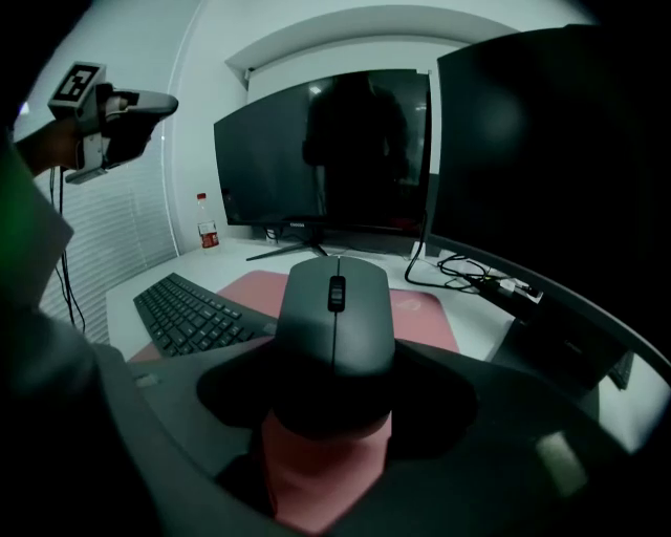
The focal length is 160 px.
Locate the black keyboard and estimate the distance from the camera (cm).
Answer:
(194,314), 19.5 cm

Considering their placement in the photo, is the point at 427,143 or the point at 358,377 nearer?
the point at 358,377

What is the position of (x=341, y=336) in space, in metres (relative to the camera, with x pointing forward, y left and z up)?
(0.091, -0.003, -0.043)

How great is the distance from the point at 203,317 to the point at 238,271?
0.703 ft

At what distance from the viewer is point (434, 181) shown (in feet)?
1.12

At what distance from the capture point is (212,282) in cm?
33.1

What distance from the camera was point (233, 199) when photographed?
0.45m

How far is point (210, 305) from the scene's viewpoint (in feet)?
0.71

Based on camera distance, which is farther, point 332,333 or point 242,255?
point 242,255

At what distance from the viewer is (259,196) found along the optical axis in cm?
41.0

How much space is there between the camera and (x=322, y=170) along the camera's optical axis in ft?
1.06

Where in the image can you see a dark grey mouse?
(336, 316)

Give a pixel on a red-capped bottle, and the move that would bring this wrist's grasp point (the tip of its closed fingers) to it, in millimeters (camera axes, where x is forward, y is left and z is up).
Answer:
(207, 234), offset (341, 431, 155)

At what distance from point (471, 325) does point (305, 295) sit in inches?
10.61

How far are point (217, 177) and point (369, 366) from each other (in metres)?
0.94

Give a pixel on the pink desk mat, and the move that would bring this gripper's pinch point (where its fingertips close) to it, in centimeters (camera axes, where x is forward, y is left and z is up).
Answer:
(425,316), offset (12.2, -14.9, -3.0)

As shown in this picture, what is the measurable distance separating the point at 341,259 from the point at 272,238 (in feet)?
1.72

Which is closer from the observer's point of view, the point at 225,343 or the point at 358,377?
the point at 358,377

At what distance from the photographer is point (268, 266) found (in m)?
0.41

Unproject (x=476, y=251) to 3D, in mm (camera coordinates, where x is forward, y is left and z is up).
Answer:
(158, -173, 16)

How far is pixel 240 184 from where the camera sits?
40.8 cm
